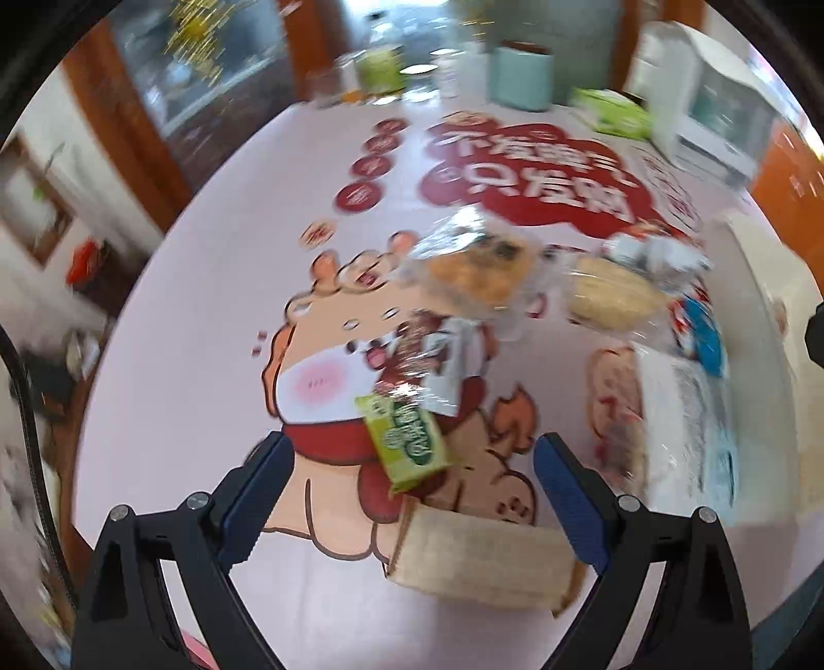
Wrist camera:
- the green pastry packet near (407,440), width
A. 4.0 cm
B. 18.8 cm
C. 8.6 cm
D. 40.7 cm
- A.
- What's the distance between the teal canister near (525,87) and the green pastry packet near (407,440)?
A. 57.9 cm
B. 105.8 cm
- A.
